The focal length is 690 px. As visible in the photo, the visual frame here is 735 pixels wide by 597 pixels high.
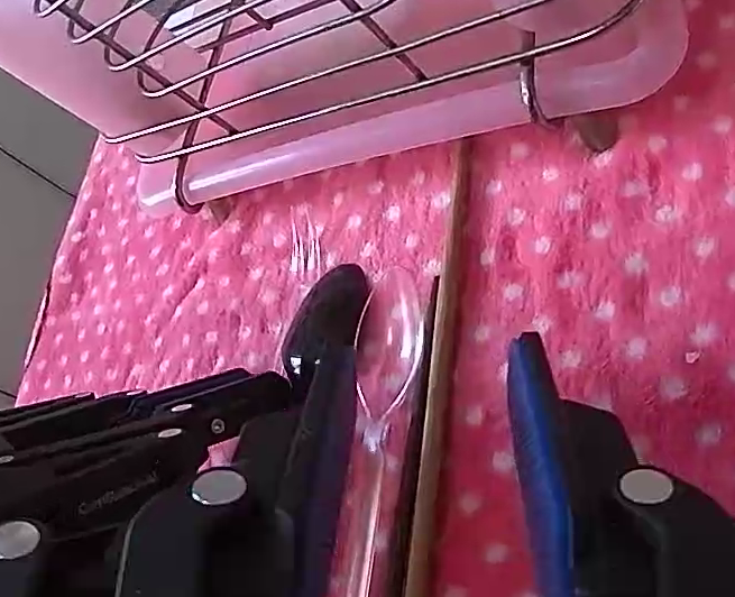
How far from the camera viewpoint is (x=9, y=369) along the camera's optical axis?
951mm

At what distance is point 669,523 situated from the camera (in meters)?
0.07

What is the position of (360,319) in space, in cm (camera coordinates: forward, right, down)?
(25.9, -0.3, 0.8)

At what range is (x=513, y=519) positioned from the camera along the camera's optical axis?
0.652 ft

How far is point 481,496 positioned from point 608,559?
13.7 centimetres

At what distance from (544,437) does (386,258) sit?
17.4cm

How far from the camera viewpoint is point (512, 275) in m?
0.23

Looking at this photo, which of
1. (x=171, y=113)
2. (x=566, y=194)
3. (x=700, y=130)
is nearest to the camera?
(x=700, y=130)

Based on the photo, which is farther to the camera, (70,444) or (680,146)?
(680,146)

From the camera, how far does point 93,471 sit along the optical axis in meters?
0.17

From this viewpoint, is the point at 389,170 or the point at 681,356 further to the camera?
the point at 389,170

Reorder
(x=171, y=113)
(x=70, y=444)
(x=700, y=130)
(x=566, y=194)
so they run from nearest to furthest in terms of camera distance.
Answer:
(x=70, y=444), (x=700, y=130), (x=566, y=194), (x=171, y=113)

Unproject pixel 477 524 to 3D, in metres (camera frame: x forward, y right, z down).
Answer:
(0.205, 0.032, 0.071)

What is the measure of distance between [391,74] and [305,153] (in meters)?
0.05

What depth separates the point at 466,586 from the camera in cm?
19.9

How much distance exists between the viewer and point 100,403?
0.25 meters

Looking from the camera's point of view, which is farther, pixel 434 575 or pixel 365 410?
pixel 365 410

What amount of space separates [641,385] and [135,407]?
0.17m

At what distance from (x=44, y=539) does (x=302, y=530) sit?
0.03 metres

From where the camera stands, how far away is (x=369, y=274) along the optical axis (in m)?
0.27

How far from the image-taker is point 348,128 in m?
0.25

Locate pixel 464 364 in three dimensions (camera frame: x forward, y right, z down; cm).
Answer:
(22.8, 3.2, 2.2)

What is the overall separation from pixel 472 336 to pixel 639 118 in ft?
0.31
